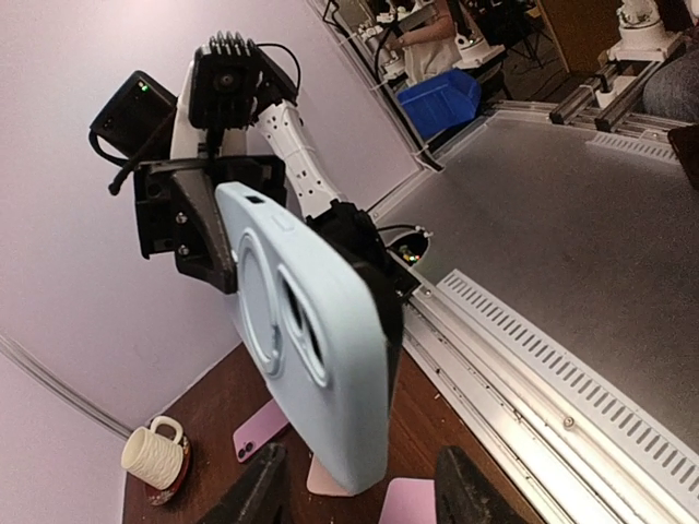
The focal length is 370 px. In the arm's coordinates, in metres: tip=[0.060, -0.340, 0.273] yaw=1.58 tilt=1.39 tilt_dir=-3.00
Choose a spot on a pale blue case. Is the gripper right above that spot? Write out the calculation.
Pale blue case: at (331, 395)
Spot straight below the gripper: (363, 463)
Offset right in the picture ≈ 0.008 m (measured parallel to the ground, though from here the point appears left of the landing spot)
Offset up in the picture ≈ 0.006 m
Picture right, in the arm's axes = (cos(yaw), sin(yaw)) = (cos(1.58), sin(1.58)) = (-0.009, 1.000)
Picture up, in the arm's axes = (-sin(yaw), cos(yaw)) = (-1.000, -0.009)
Move = offset right × picture right + offset up × picture up = 0.008 × (-0.009, 1.000) + 0.006 × (-1.000, -0.009) = (-0.006, 0.008) m
Target = tip + move = (0.060, -0.340) + (-0.006, 0.008) = (0.054, -0.332) m
Length of the move = √((-0.006)² + 0.008²) = 0.010 m
Lined up (within 0.02 m)? 0.010 < 0.02, so yes
